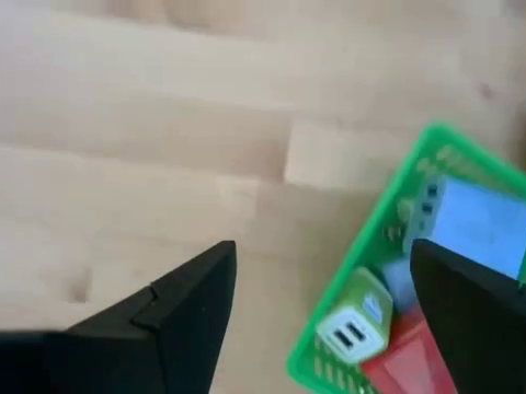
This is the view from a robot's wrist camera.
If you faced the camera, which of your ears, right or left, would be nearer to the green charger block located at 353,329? Left
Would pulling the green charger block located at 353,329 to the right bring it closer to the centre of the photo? No
